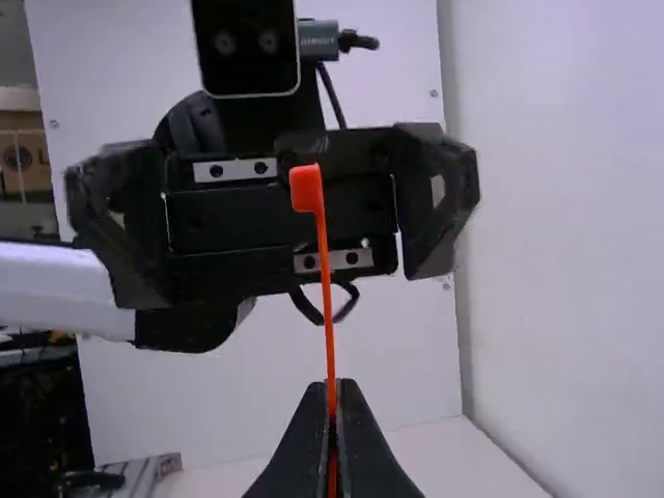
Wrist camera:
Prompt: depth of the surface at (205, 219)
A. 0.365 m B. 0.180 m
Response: B

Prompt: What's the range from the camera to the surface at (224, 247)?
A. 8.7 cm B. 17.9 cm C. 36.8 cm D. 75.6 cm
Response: B

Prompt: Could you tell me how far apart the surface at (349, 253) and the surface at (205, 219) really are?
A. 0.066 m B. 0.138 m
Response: A

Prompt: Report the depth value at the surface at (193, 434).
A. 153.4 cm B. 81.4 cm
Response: B

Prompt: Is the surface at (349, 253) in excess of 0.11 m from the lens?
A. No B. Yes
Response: B

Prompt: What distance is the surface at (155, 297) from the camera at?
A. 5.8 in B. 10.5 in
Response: A

